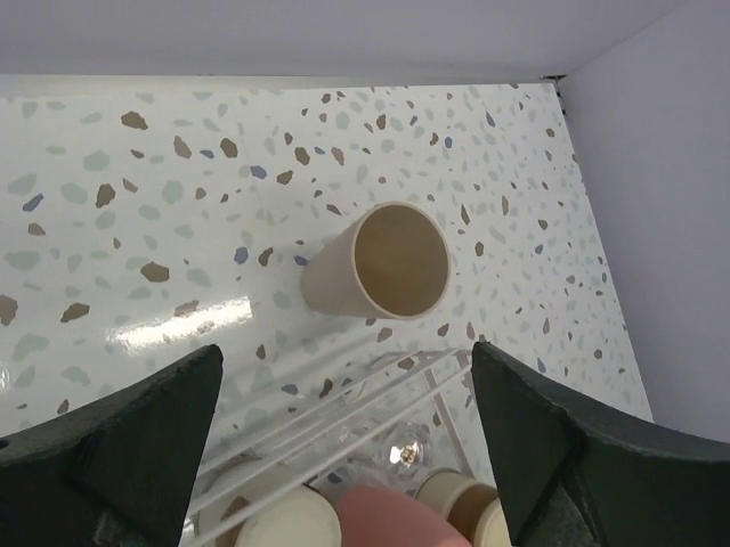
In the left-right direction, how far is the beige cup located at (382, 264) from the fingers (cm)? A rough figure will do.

2 to the right

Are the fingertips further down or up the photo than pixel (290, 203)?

down

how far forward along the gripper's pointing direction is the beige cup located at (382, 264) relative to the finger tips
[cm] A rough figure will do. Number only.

19

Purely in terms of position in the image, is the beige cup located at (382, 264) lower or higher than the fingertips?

higher

